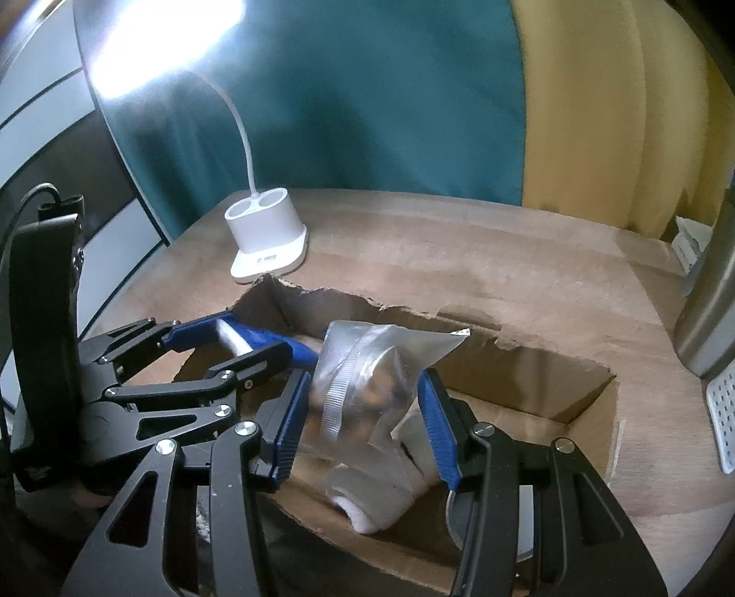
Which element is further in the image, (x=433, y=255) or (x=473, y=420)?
(x=433, y=255)

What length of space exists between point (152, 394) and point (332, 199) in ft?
1.347

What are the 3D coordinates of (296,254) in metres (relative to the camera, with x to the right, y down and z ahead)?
(-0.081, -0.054, 0.329)

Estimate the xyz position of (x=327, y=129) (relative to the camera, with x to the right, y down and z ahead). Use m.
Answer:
(-0.057, -0.259, 0.371)

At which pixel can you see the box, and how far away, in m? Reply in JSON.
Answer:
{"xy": [574, 395], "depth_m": 0.125}

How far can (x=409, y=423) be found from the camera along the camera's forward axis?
13.9 centimetres

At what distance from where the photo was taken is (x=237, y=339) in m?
0.162

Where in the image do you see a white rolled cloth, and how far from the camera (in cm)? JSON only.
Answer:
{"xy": [372, 496], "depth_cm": 11.9}

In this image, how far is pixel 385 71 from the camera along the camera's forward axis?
26.2 cm

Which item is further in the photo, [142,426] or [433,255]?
[433,255]

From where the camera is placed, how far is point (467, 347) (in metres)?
0.148

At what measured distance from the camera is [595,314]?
197 millimetres

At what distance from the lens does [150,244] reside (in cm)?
49.9

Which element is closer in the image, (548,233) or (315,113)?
(548,233)

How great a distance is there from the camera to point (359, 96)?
0.998 feet

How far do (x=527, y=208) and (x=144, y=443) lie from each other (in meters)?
0.433

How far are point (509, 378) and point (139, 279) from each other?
61.9 cm

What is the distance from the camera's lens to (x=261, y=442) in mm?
73

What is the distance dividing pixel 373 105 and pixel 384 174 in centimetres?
11.3
